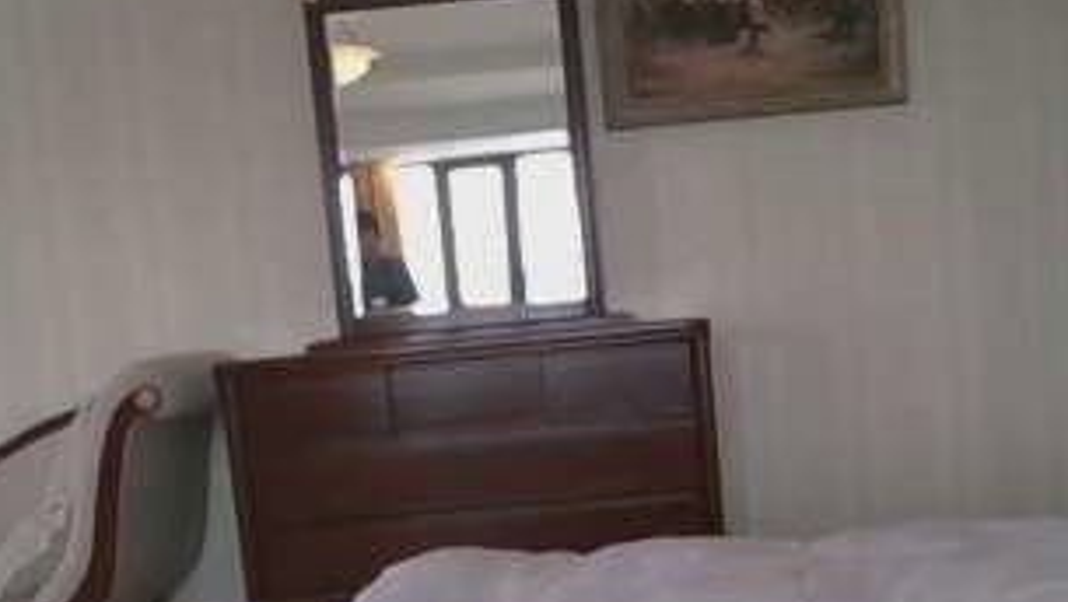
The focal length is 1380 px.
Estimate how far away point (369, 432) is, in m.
3.26
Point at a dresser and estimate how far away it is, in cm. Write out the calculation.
Location: (562, 435)
Opposite edges: (236, 481), (707, 416)
Span in the image = √((707 - 236)² + (481 - 416)²) = 475 px
Actual span ≈ 112.9 cm
Distance = focal length · actual span / span in the image = 1380 · 112.9 / 475 = 328.0 cm
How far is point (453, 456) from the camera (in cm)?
327.2
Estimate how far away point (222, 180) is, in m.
3.63
